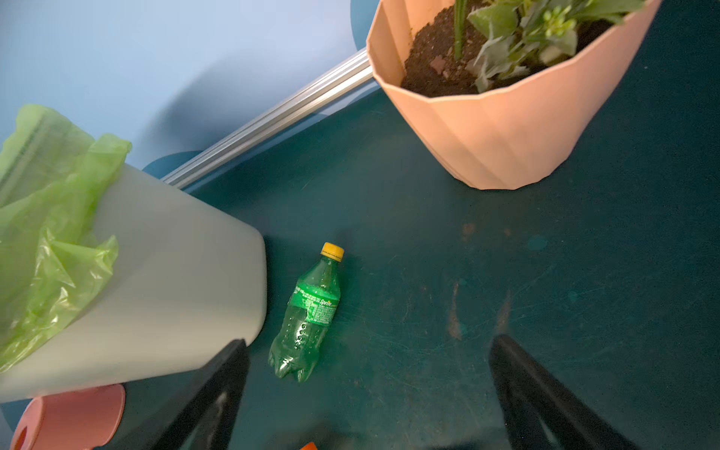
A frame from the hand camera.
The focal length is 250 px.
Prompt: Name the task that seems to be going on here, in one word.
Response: Cleanup

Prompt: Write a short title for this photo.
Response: Bottle between bin and planter

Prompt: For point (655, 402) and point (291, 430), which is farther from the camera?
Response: point (291, 430)

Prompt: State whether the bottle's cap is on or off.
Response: The bottle's yellow cap is on.

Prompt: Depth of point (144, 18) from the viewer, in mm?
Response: 350 millimeters

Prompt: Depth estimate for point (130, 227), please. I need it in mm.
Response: 262 millimeters

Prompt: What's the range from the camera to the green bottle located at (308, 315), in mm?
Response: 310 millimeters

